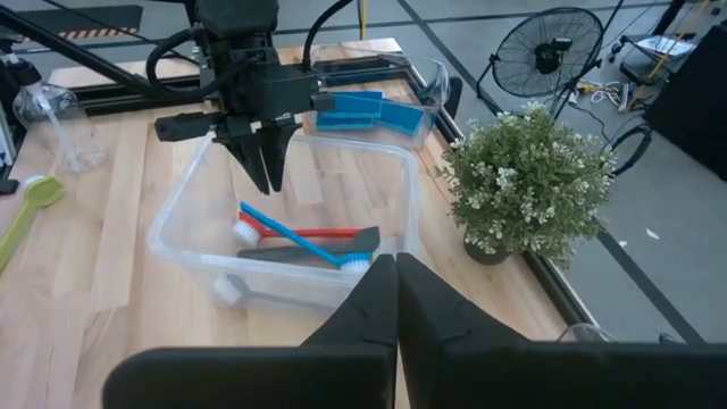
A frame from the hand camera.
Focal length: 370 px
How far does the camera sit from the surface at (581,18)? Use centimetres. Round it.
182 cm from the camera.
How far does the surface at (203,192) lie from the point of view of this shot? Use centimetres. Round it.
The camera is 42 cm from the surface at (203,192).
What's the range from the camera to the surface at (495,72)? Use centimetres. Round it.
208 cm from the camera.
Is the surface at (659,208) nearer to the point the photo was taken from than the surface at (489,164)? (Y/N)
N.
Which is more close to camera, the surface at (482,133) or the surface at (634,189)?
Should be the surface at (482,133).
